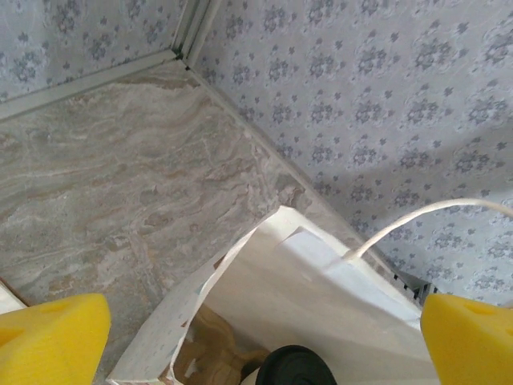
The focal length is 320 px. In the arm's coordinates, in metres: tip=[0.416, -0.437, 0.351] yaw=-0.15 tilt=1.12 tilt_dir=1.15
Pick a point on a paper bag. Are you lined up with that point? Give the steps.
Paper bag: at (284, 286)
Where the gripper would land if it went straight down: (118, 381)
Gap right in the picture ≈ 0.096 m
Gap up in the picture ≈ 0.063 m
Picture right, in the arm's axes = (cos(yaw), sin(yaw)) = (cos(-0.15), sin(-0.15)) = (0.989, -0.149)
Picture up, in the arm's axes = (-sin(yaw), cos(yaw)) = (0.149, 0.989)
Move = gap right × picture right + gap up × picture up = 0.096 × (0.989, -0.149) + 0.063 × (0.149, 0.989) = (0.104, 0.048) m
Goal = tip + move = (0.416, -0.437) + (0.104, 0.048) = (0.520, -0.389) m
Length of the move = √(0.104² + 0.048²) = 0.115 m
Lined up (within 0.02 m)? 0.115 ≥ 0.02, so no
